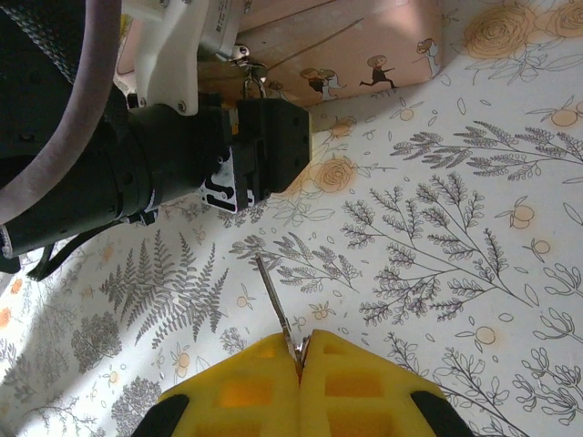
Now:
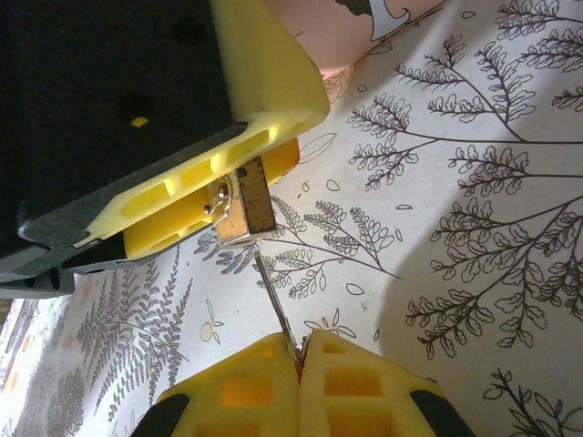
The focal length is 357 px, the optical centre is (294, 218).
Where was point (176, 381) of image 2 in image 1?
[217, 327]
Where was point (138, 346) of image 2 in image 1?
[178, 303]
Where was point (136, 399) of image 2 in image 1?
[180, 336]
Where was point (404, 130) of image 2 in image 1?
[370, 224]
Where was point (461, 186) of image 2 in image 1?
[389, 260]
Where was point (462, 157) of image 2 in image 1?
[392, 247]
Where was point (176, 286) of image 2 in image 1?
[213, 270]
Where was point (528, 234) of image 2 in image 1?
[409, 285]
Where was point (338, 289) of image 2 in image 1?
[328, 292]
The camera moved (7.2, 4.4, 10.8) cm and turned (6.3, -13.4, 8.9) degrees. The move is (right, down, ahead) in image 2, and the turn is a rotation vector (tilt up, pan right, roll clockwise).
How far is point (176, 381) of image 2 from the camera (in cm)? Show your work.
Match in image 1: (217, 327)
Lens distortion: small
With the camera's turn undone = (217, 327) rotated by (-6.3, 13.4, -8.9) degrees = (321, 374)
Shift in x = 321 − 176 = 145 px
Pixels from centre = 321 − 294 = 27 px
Depth = (focal length × move right − pixels from centre × move ahead) ÷ shift = (357 × 7.2 − 27 × 10.8) ÷ 145 = (2570.4 − 291.6) ÷ 145 = 2278.8 ÷ 145 = 15.7 cm
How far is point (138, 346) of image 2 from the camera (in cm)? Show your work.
Match in image 1: (178, 303)
Lens distortion: small
With the camera's turn undone = (178, 303) rotated by (-6.3, 13.4, -8.9) degrees = (280, 352)
Shift in x = 280 − 138 = 142 px
Pixels from centre = 280 − 294 = -14 px
Depth = (focal length × move right − pixels from centre × move ahead) ÷ shift = (357 × 7.2 − (-14) × 10.8) ÷ 142 = (2570.4 − (-151.2)) ÷ 142 = 2721.6 ÷ 142 = 19.2 cm
